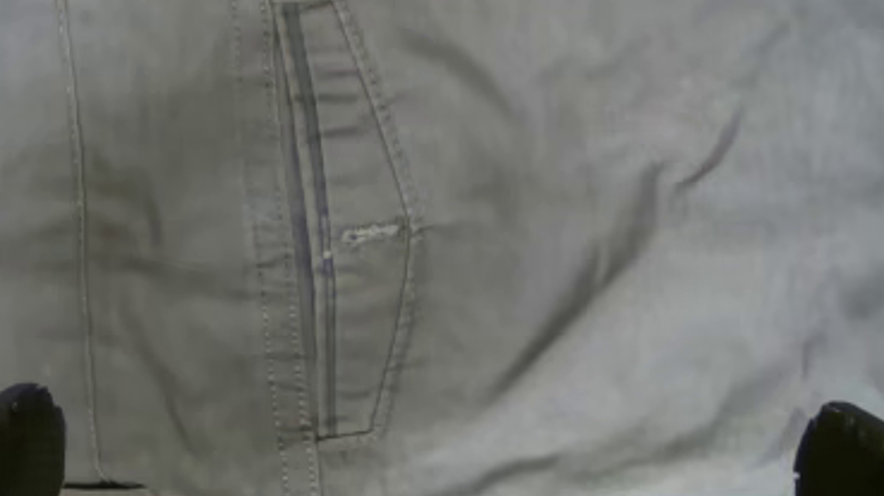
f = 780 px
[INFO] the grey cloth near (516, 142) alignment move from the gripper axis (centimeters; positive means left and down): (-2.5, 3.4)
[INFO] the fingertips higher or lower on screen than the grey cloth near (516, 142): lower
